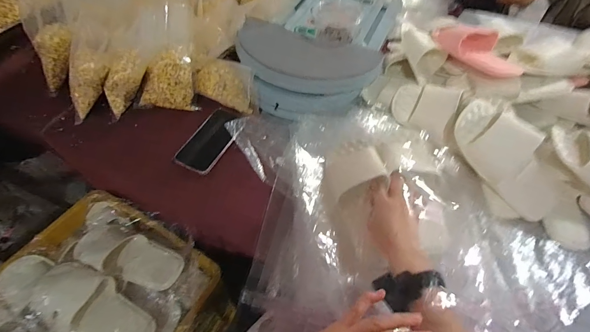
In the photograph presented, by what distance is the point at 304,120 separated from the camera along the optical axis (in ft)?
2.068

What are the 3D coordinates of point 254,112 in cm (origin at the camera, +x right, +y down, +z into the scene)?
(-9.0, -11.8, 67.1)

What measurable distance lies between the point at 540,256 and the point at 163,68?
0.767 m

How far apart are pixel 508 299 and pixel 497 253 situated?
0.066m

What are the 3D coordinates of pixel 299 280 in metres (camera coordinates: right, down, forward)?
(0.008, 0.184, 0.492)

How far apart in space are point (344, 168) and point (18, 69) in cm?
80.6

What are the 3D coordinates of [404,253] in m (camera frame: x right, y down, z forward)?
(0.169, 0.134, 0.471)

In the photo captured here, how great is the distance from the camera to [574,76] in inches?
24.42

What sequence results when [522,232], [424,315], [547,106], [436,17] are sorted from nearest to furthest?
[424,315] → [522,232] → [547,106] → [436,17]

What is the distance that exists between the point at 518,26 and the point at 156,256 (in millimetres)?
1138

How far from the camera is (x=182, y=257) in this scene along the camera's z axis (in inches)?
27.61

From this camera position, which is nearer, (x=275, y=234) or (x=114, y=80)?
(x=275, y=234)

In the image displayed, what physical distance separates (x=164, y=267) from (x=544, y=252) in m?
0.734

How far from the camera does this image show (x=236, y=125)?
60.0 cm

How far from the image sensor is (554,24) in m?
1.187

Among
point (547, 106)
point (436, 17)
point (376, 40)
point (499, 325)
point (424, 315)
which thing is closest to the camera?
point (424, 315)

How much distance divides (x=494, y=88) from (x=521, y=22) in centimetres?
47.9

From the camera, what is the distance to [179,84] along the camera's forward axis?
2.119ft

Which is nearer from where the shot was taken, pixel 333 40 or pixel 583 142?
pixel 583 142

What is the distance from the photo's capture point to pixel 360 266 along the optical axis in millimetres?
488

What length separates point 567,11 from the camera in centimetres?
115.1

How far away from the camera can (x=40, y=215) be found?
102.6 centimetres

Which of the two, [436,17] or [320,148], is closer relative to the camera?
[320,148]
